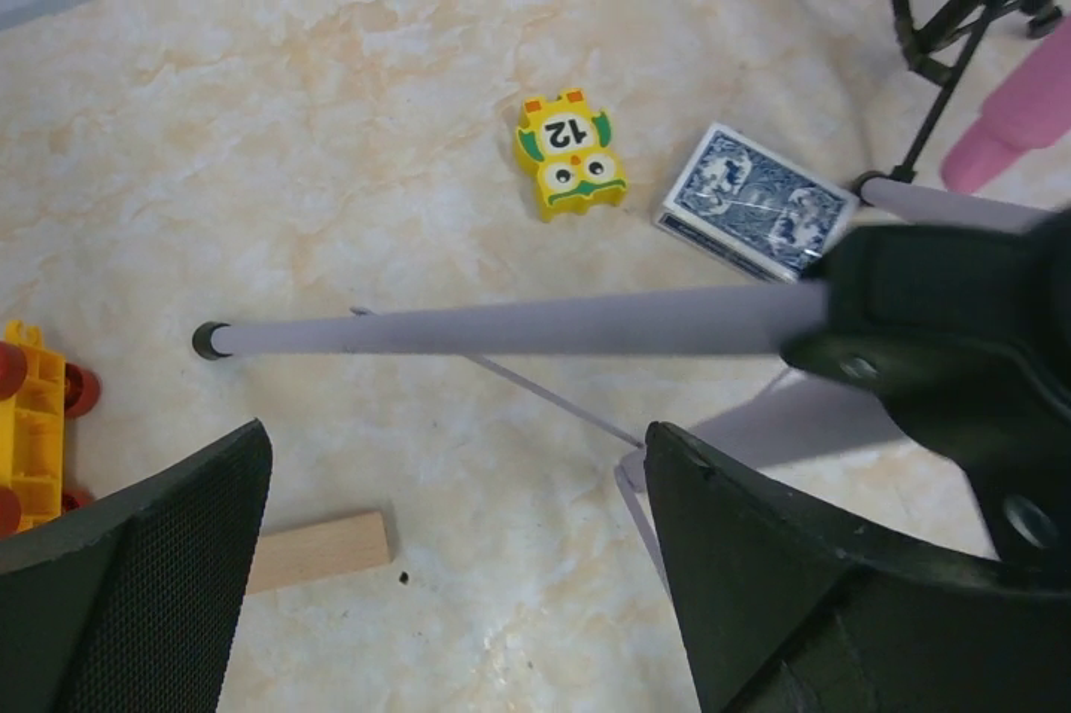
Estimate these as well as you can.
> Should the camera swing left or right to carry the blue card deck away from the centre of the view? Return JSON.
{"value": "left"}
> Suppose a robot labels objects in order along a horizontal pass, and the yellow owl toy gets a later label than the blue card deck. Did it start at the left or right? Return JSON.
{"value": "right"}
